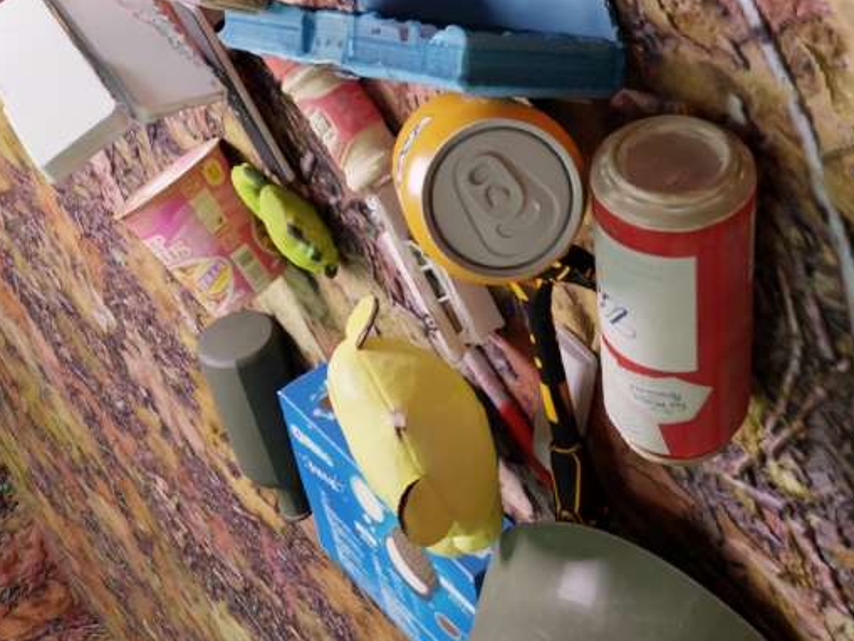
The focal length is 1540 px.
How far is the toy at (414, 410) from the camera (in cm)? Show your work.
Endpoints: (348, 317), (496, 541)
Real span ~ 16.2 cm
Apparent span = sqrt((496 - 348)**2 + (541 - 317)**2) = 268 px
Depth = focal length * real span / apparent span = 1540 * 16.2 / 268 = 93.1 cm
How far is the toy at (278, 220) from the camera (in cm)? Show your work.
Endpoints: (238, 163), (334, 276)
Real span ~ 10.3 cm
Apparent span = sqrt((334 - 238)**2 + (276 - 163)**2) = 148 px
Depth = focal length * real span / apparent span = 1540 * 10.3 / 148 = 107.2 cm
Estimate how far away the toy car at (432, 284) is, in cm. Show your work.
Endpoints: (386, 181), (476, 344)
Real span ~ 10.9 cm
Apparent span = sqrt((476 - 386)**2 + (344 - 181)**2) = 186 px
Depth = focal length * real span / apparent span = 1540 * 10.9 / 186 = 90.2 cm
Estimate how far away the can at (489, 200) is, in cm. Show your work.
Endpoints: (394, 185), (585, 187)
Real span ~ 8.7 cm
Apparent span = sqrt((585 - 394)**2 + (187 - 185)**2) = 191 px
Depth = focal length * real span / apparent span = 1540 * 8.7 / 191 = 70.1 cm
